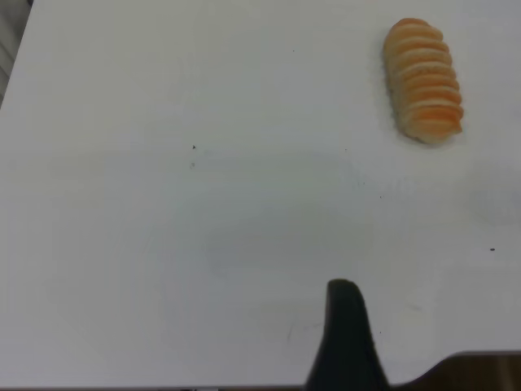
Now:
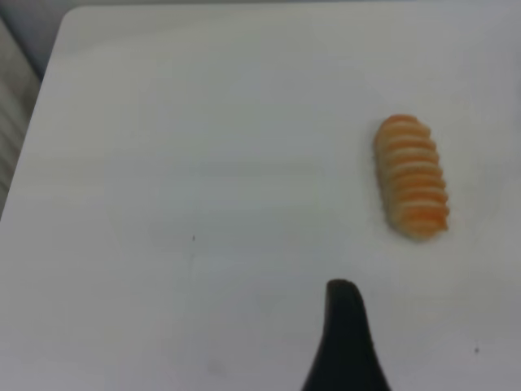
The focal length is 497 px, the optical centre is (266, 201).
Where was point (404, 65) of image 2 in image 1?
out of view
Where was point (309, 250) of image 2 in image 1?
[315, 158]
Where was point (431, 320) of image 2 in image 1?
[444, 222]
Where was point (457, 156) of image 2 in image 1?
[470, 63]
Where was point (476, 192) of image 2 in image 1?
[491, 97]
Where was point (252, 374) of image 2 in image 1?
[257, 276]
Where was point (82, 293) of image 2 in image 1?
[80, 202]
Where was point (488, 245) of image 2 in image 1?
[503, 149]
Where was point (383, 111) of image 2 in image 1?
[391, 19]
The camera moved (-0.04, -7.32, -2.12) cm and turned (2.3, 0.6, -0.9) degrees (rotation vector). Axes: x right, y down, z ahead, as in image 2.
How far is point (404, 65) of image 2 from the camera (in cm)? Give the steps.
In image 1: out of view, so can't triangulate
Estimated depth: about 64.5 cm
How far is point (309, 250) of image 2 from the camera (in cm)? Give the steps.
In image 1: (315, 158)
Lens distortion: small
Corrected for the turn = (315, 158) rotated by (-2.3, -0.6, 0.9) degrees = (310, 179)
Shift in y = 179 - 250 = -71 px
Pixels from centre = 179 - 201 = -22 px
Depth = (focal length * move down - pixels from centre * move ahead) / shift = (497 * (-7.32) - (-22) * (-2.12)) / (-71) = (-3638.04 - 46.64) / (-71) = -3684.68 / (-71) = 51.9 cm
